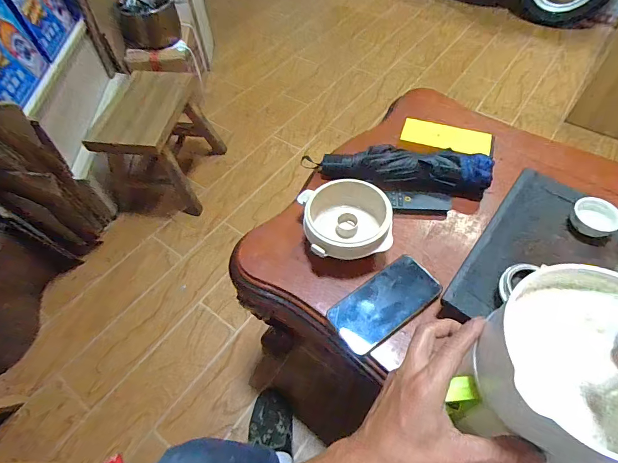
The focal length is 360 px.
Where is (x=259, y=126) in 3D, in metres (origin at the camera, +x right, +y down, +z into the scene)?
(-0.196, -0.413, 1.394)

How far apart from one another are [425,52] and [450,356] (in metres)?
1.772

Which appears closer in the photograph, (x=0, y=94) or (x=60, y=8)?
(x=0, y=94)

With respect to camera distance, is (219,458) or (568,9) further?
(568,9)

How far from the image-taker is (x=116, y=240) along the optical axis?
45.88 inches

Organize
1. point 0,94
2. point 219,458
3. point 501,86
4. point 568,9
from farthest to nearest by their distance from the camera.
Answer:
point 568,9
point 501,86
point 0,94
point 219,458

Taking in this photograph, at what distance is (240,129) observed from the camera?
136.3cm

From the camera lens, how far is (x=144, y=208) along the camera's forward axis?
4.200ft

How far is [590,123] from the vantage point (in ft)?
4.228

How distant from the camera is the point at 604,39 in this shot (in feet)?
5.453

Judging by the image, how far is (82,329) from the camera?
0.996m

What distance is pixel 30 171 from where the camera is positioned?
2.556 ft

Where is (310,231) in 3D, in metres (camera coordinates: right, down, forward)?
(0.001, 0.000, 0.496)

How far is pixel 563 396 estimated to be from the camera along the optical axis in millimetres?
248

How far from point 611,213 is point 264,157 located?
1.058 metres

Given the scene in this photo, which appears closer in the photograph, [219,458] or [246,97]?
[219,458]

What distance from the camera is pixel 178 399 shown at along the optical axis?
886mm

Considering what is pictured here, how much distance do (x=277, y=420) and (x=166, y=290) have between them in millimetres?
510

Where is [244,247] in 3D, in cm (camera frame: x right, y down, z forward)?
(-10.0, 2.5, 55.1)

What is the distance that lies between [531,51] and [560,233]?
1565 mm

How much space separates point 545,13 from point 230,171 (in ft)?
5.975

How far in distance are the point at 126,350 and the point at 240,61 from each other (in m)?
1.385

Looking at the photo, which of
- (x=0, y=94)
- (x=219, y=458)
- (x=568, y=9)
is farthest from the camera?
(x=568, y=9)
